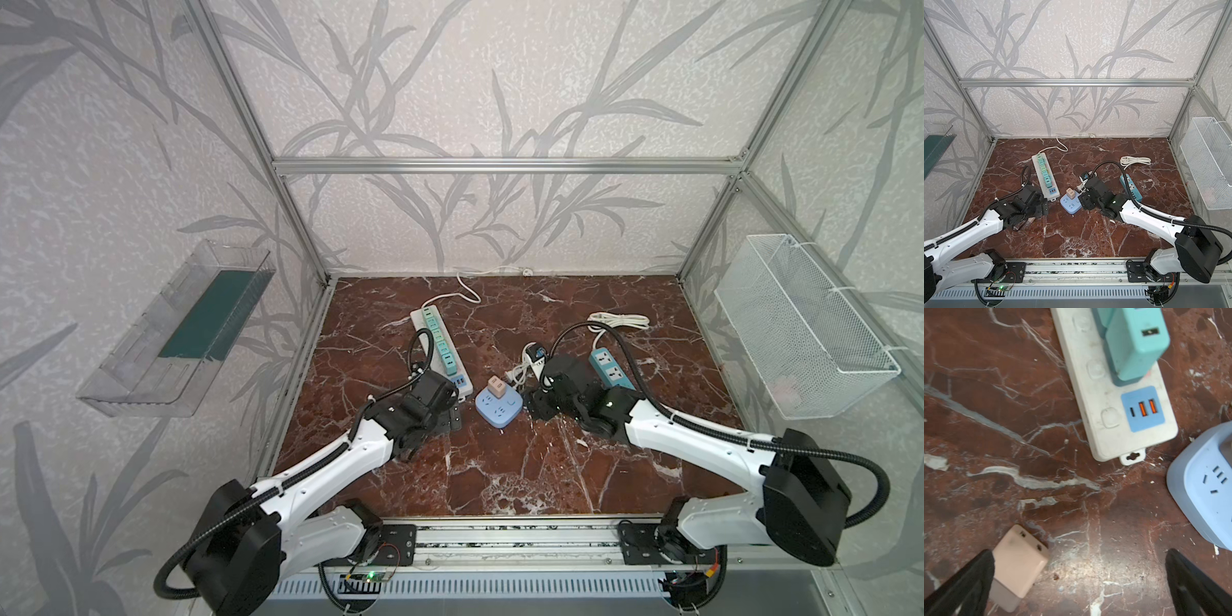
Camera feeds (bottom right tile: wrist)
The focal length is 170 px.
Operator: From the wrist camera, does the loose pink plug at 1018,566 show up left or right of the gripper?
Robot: left
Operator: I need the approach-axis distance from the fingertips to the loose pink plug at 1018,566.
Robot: approximately 1.1 inches
